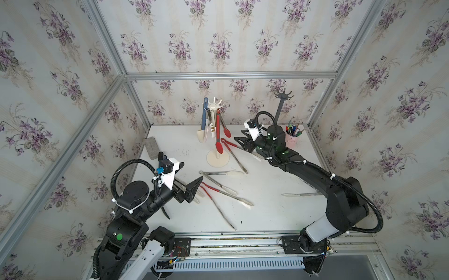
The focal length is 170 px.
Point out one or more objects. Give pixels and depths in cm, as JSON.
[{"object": "white utensil rack stand", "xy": [221, 160], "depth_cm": 104.3}, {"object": "black tipped steel tongs", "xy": [163, 209], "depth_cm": 82.6}, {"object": "blue handled cream tongs", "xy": [200, 134], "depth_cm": 86.7}, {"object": "red tipped steel tongs", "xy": [219, 119], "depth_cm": 76.4}, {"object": "grey stone block", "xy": [153, 150], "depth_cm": 105.1}]
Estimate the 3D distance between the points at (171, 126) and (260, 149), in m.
0.763
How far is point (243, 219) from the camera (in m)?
0.825
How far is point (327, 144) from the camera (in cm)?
111.8
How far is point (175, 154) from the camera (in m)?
1.078
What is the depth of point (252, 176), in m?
0.978
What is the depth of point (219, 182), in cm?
94.6
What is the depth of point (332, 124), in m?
1.061
